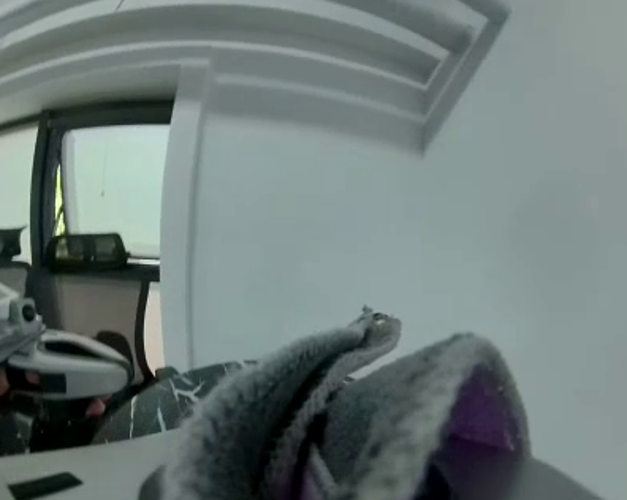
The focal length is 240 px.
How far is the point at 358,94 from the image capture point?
35.47 inches

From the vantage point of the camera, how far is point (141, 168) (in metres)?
0.977

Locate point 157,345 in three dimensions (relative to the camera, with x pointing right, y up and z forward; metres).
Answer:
(-0.680, -0.396, 0.859)

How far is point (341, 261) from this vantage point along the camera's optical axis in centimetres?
97.4

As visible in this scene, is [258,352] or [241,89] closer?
[241,89]

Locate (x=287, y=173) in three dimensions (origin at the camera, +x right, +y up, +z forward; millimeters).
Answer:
(-95, 288, 888)

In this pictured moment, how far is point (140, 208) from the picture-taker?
1.001 m

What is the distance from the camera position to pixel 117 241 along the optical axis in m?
0.835

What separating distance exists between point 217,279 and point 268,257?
0.721 ft

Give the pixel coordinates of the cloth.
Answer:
(326, 429)

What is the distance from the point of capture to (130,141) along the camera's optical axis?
3.102 feet

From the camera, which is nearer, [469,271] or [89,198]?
[469,271]

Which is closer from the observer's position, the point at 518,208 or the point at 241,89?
the point at 518,208

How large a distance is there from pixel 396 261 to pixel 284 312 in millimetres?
530

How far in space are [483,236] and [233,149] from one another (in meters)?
0.869

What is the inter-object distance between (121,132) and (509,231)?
5.122ft

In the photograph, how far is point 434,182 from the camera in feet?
2.885

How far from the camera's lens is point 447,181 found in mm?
807
